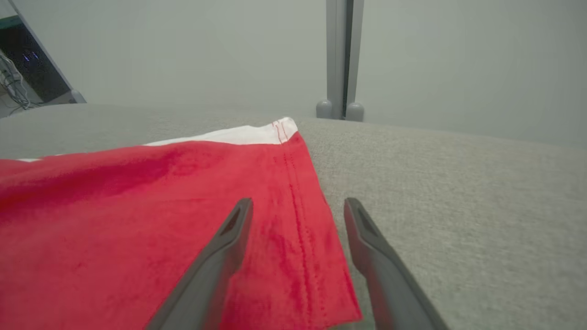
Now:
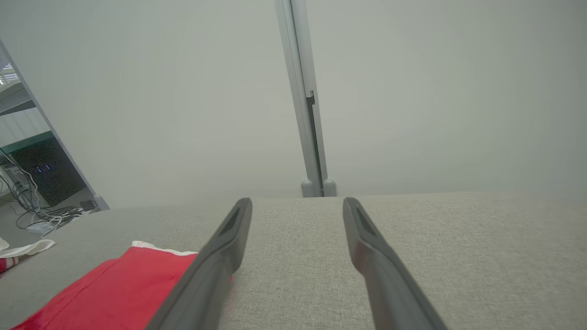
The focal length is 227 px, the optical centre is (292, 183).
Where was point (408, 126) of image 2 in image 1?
[503, 27]
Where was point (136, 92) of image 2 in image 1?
out of view
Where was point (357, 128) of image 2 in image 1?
[419, 19]
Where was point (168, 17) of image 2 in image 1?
out of view
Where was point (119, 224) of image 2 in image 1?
[45, 121]
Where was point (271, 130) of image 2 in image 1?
[284, 10]
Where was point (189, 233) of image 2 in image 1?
[114, 145]
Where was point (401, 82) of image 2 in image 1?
out of view
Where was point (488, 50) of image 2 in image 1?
out of view
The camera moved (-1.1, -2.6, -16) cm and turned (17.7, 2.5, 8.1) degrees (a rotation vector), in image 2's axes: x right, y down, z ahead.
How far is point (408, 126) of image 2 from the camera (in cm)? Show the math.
Same point in image 1: (503, 27)
Lens distortion: too large to triangulate
Depth ~ 57.6 cm
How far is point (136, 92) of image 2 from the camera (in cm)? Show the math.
Same point in image 1: out of view, so can't triangulate
Depth ~ 71.2 cm
